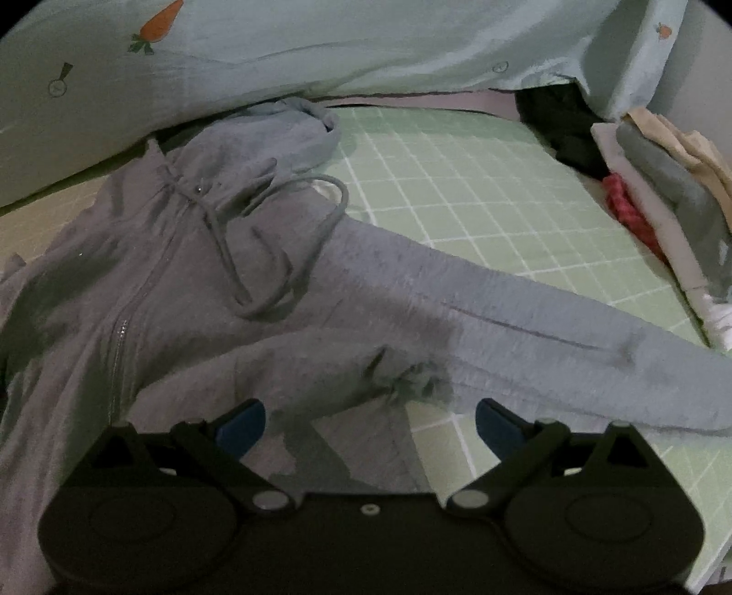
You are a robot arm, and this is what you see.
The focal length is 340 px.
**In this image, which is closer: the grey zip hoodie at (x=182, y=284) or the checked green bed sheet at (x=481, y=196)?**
the grey zip hoodie

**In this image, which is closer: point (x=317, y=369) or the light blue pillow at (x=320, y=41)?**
point (x=317, y=369)

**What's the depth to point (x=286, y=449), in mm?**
~166 millimetres

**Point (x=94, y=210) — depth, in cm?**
~24.3 centimetres

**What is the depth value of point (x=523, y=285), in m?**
~0.256 metres

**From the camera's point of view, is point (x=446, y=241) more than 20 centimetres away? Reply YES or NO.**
YES

